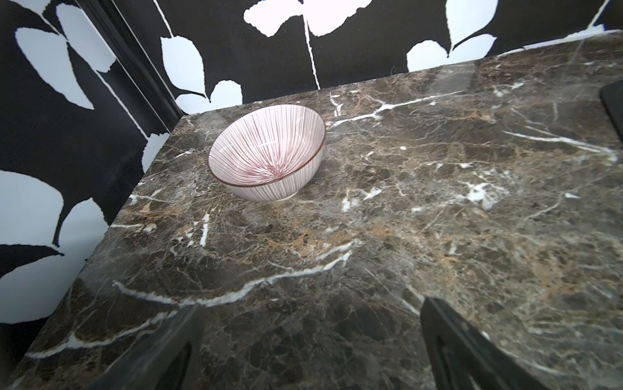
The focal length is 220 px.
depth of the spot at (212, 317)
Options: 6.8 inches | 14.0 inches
6.8 inches
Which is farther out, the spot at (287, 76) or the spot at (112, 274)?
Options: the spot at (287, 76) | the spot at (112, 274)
the spot at (287, 76)
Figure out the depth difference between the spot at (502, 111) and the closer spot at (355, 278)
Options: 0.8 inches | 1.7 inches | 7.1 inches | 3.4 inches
3.4 inches
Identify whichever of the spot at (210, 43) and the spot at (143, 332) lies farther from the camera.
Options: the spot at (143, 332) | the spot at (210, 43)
the spot at (210, 43)
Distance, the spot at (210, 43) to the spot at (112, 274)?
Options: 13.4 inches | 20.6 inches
13.4 inches
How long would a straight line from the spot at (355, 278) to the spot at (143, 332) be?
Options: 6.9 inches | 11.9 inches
6.9 inches
